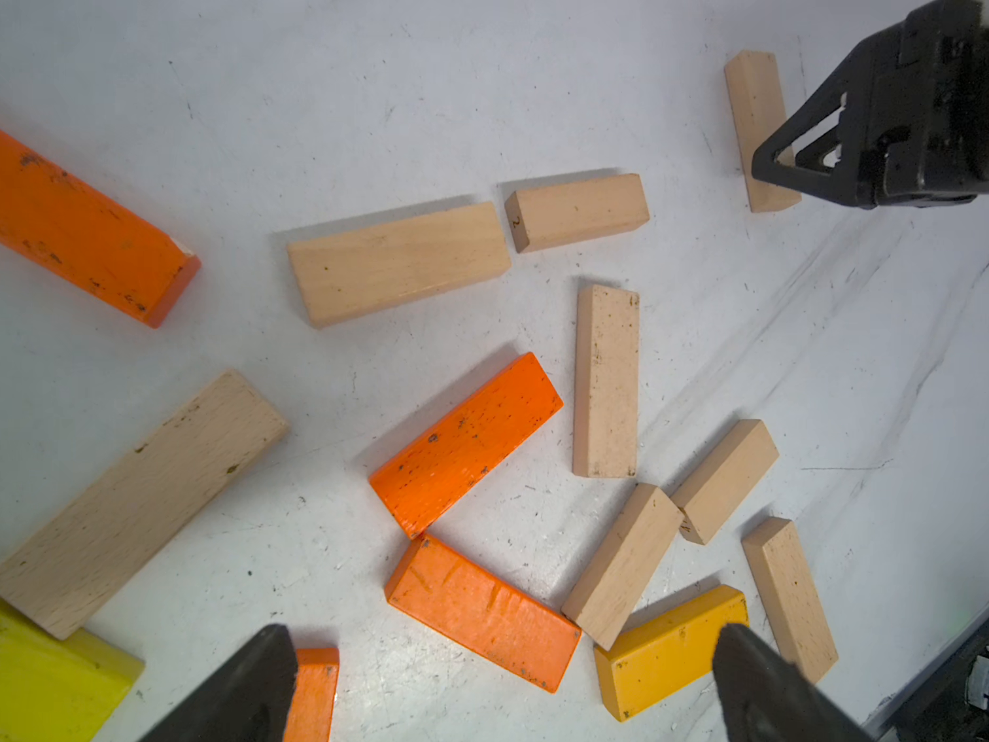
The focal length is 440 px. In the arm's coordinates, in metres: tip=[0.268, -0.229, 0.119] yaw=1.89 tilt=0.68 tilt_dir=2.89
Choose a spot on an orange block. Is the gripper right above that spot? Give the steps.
Orange block: pixel (69, 216)
Spot straight below the gripper: (394, 540)
Gap right in the picture ≈ -0.109 m
Gap up in the picture ≈ 0.109 m
Picture right, in the arm's axes = (cos(yaw), sin(yaw)) = (cos(1.89), sin(1.89)) = (-0.314, 0.949)
Picture up, in the arm's axes = (-sin(yaw), cos(yaw)) = (-0.949, -0.314)
Move = gap right × picture right + gap up × picture up = -0.109 × (-0.314, 0.949) + 0.109 × (-0.949, -0.314) = (-0.069, -0.138) m
Target = tip + move = (0.268, -0.229) + (-0.069, -0.138) = (0.199, -0.367) m
Length of the move = √((-0.069)² + (-0.138)²) = 0.154 m
Lined up (within 0.02 m)? 0.154 ≥ 0.02, so no
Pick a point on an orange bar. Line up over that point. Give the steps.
Orange bar: pixel (439, 587)
Spot straight below the gripper: (394, 540)
Gap right in the picture ≈ 0.016 m
Gap up in the picture ≈ -0.016 m
Picture right, in the arm's axes = (cos(yaw), sin(yaw)) = (cos(1.89), sin(1.89)) = (-0.314, 0.949)
Picture up, in the arm's axes = (-sin(yaw), cos(yaw)) = (-0.949, -0.314)
Move = gap right × picture right + gap up × picture up = 0.016 × (-0.314, 0.949) + (-0.016) × (-0.949, -0.314) = (0.010, 0.020) m
Target = tip + move = (0.268, -0.229) + (0.010, 0.020) = (0.278, -0.209) m
Length of the move = √(0.010² + 0.020²) = 0.022 m
Lined up already (within 0.02 m)? 0.022 ≥ 0.02, so no
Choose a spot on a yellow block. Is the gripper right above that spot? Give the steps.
Yellow block: pixel (657, 658)
Spot straight below the gripper: (394, 540)
Gap right in the picture ≈ 0.127 m
Gap up in the picture ≈ -0.062 m
Picture right, in the arm's axes = (cos(yaw), sin(yaw)) = (cos(1.89), sin(1.89)) = (-0.314, 0.949)
Picture up, in the arm's axes = (-sin(yaw), cos(yaw)) = (-0.949, -0.314)
Move = gap right × picture right + gap up × picture up = 0.127 × (-0.314, 0.949) + (-0.062) × (-0.949, -0.314) = (0.019, 0.140) m
Target = tip + move = (0.268, -0.229) + (0.019, 0.140) = (0.287, -0.089) m
Length of the move = √(0.019² + 0.140²) = 0.141 m
Lined up (within 0.02 m)? 0.141 ≥ 0.02, so no
